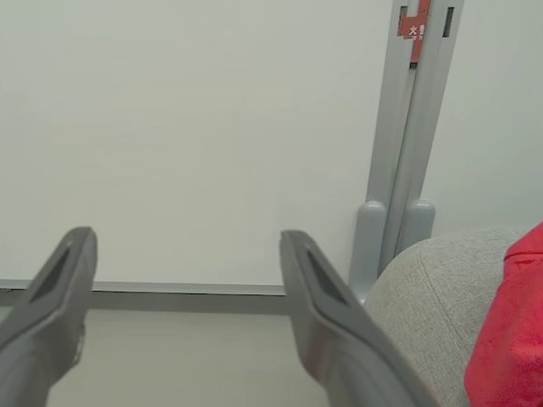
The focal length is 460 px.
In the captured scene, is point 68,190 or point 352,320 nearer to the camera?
point 352,320

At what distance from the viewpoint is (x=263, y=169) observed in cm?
68.3

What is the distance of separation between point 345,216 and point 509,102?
10.01 inches

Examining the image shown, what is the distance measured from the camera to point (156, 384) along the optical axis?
671mm

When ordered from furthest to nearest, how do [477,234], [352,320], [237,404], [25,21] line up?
[237,404], [25,21], [477,234], [352,320]

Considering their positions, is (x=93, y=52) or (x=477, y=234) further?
(x=93, y=52)

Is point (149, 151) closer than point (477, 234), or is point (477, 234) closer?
point (477, 234)

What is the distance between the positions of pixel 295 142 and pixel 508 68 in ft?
0.904

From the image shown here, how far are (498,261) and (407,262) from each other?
74 mm

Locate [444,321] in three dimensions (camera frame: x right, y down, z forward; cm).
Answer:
(12.3, 8.6, 36.6)

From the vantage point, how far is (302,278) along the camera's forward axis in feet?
0.313

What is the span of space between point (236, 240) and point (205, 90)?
0.243m

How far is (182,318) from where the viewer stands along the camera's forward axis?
2.618ft

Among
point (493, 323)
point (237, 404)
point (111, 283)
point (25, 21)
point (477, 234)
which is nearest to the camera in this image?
point (493, 323)

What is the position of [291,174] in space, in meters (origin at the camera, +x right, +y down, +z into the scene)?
(0.027, -0.042, 0.691)

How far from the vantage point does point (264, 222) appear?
28.58 inches

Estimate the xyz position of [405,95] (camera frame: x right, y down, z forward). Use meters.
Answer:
(0.174, -0.144, 0.661)

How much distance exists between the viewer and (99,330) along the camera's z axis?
0.753m

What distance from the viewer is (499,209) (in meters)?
0.743

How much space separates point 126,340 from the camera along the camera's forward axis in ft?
2.432

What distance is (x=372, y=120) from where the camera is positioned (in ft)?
2.181

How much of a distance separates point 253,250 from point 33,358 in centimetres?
67.9

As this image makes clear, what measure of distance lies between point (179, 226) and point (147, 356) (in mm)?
217
